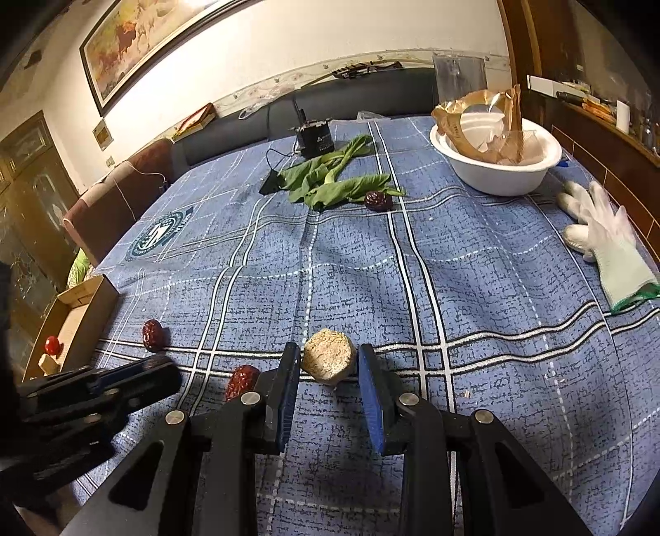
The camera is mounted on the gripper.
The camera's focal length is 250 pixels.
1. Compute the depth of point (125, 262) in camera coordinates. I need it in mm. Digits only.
331
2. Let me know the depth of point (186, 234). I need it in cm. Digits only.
32.2
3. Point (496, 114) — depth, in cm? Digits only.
16.8
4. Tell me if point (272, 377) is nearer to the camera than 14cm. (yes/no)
yes
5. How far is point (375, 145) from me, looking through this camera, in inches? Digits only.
14.3
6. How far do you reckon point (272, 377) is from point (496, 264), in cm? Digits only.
16.0
